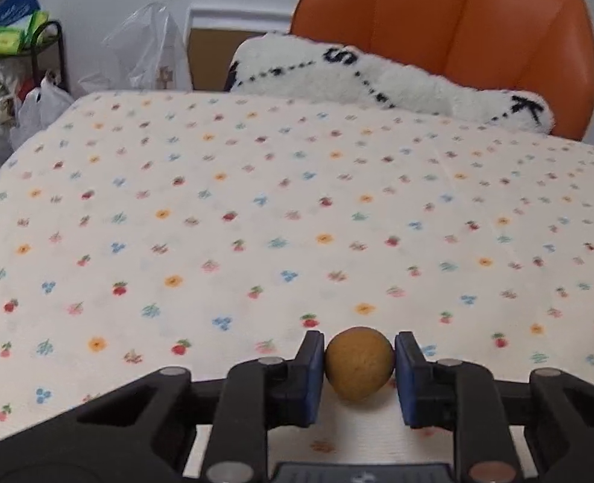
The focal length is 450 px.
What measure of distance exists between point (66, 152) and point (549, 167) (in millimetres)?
374

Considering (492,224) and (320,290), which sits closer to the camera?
(320,290)

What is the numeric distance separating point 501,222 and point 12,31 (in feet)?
5.440

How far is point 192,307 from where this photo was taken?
194mm

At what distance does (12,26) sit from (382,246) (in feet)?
5.512

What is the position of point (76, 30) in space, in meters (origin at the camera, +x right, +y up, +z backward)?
(-0.857, 0.774, -1.412)

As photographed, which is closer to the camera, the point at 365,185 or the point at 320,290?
the point at 320,290

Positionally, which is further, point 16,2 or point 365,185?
point 16,2

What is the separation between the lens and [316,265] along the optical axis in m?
0.220

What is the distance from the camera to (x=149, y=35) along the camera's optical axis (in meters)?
1.231

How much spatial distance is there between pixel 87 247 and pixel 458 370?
7.39 inches

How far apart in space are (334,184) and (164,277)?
0.122 meters

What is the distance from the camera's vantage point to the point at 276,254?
0.224m

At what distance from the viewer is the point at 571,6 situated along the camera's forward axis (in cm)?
51.2

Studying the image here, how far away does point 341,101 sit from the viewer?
0.592 m

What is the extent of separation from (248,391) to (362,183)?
0.206 m

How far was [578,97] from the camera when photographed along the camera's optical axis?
51.3cm

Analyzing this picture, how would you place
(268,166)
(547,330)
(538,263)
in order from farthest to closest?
(268,166) → (538,263) → (547,330)

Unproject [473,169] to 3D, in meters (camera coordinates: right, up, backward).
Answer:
(0.128, 0.054, -0.309)

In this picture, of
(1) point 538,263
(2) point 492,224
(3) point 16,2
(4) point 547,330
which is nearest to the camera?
(4) point 547,330

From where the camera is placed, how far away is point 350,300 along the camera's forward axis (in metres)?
0.205

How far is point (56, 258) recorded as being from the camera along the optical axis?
0.206 m

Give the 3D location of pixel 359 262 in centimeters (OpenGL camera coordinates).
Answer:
(3.1, -1.1, -22.4)
